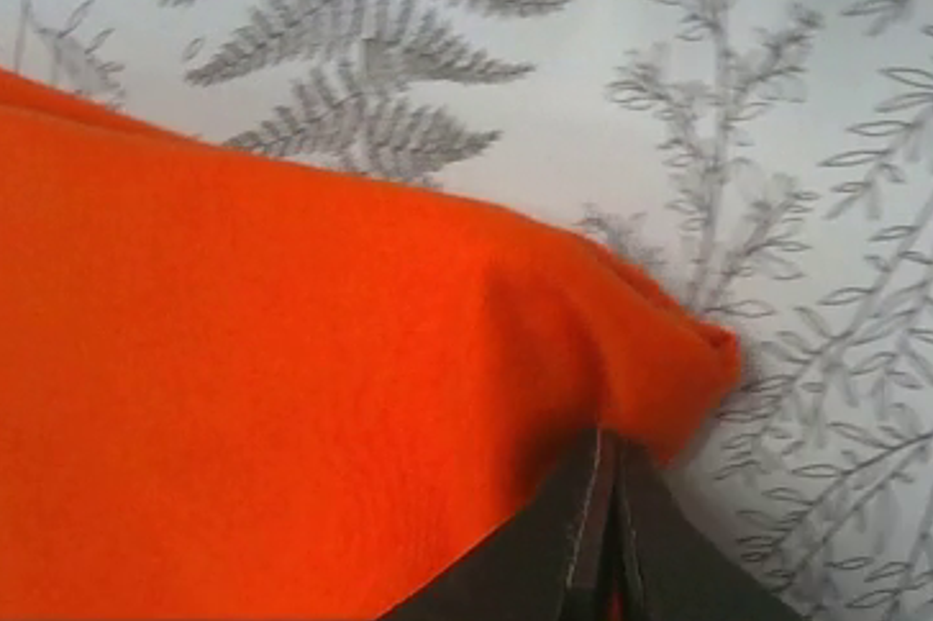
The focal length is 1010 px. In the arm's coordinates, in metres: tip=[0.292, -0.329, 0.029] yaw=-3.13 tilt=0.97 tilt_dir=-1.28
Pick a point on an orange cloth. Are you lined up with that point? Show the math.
Orange cloth: pixel (152, 375)
Where the gripper would land if it went straight down: (645, 450)
Error right in the picture ≈ -0.080 m
Error up in the picture ≈ 0.011 m
Picture right, in the arm's axes = (cos(yaw), sin(yaw)) = (cos(-3.13), sin(-3.13)) = (-1.000, -0.012)
Picture up, in the arm's axes = (-sin(yaw), cos(yaw)) = (0.012, -1.000)
Move = error right · picture right + error up · picture up = -0.080 · (-1.000, -0.012) + 0.011 · (0.012, -1.000) = (0.080, -0.010) m
Target = tip + move = (0.292, -0.329) + (0.080, -0.010) = (0.372, -0.339) m
Length of the move = √(0.080² + (-0.010)²) = 0.081 m
Lined up (within 0.02 m)? 0.081 ≥ 0.02, so no
